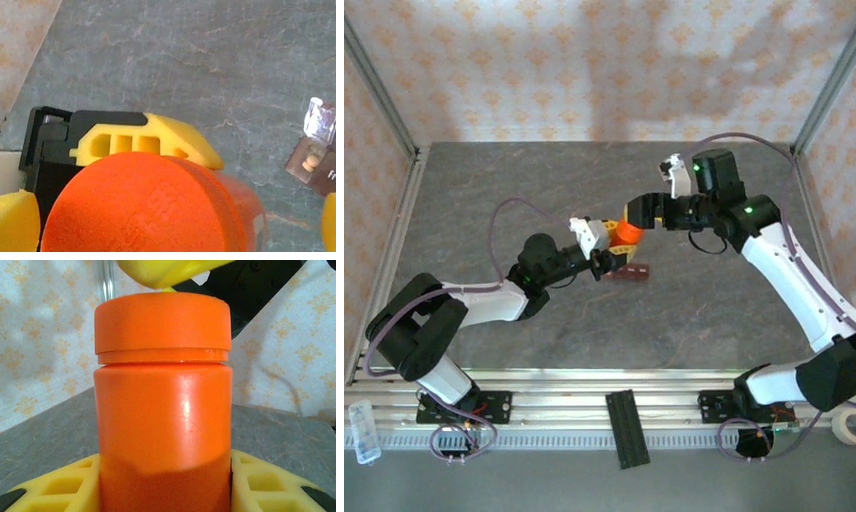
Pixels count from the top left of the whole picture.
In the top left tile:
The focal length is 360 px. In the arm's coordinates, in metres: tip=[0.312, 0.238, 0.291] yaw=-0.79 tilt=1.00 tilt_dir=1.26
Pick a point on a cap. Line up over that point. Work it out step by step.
Cap: pixel (139, 234)
Spot straight below the gripper: (180, 209)
Gap right in the picture ≈ -0.001 m
Gap up in the picture ≈ -0.006 m
Picture right, in the arm's axes = (cos(yaw), sin(yaw)) = (cos(-0.79), sin(-0.79)) = (0.704, -0.710)
Picture up, in the arm's axes = (-sin(yaw), cos(yaw)) = (0.710, 0.704)
Move = gap right * picture right + gap up * picture up = -0.001 * (0.704, -0.710) + (-0.006) * (0.710, 0.704) = (-0.005, -0.004) m
Target = tip + move = (0.312, 0.238) + (-0.005, -0.004) = (0.307, 0.234) m
Length of the move = sqrt((-0.005)^2 + (-0.004)^2) = 0.006 m
Lined up already (within 0.02 m)? 0.006 < 0.02, so yes
